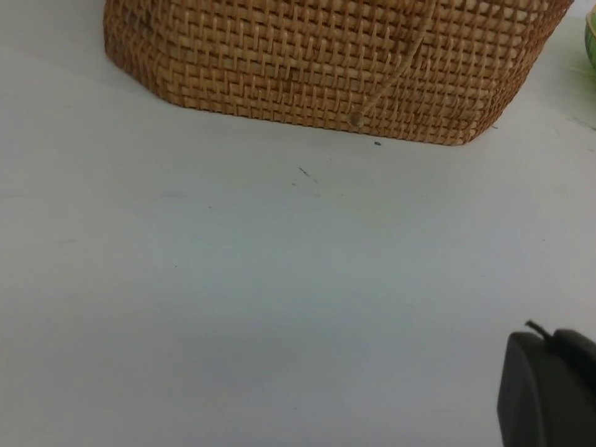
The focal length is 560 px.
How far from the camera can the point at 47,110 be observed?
0.927 ft

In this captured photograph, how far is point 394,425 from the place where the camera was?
21.6 cm

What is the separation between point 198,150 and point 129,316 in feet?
0.355

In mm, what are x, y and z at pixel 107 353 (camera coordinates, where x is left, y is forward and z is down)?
(68, 203, 46)

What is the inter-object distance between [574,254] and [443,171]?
94 millimetres

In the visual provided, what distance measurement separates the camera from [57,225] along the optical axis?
0.236 m

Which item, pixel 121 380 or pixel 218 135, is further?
pixel 218 135

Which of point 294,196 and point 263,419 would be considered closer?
point 263,419

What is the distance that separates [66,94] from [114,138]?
0.039 metres

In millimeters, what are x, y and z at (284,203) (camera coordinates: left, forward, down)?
(7, 288, -10)

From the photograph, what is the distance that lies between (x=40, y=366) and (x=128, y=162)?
0.368 feet

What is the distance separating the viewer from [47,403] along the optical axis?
0.186 meters

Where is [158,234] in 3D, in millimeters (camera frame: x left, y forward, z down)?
(61, 249, 5)

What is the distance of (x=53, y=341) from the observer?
20.1 cm

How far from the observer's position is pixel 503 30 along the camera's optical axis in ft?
0.963

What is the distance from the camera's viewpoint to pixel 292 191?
0.975 ft

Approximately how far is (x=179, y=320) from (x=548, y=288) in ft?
0.665

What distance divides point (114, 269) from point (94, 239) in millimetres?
18

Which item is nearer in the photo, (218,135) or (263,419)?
(263,419)

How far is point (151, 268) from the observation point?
0.235 meters

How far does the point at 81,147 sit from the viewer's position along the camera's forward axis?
27.3cm
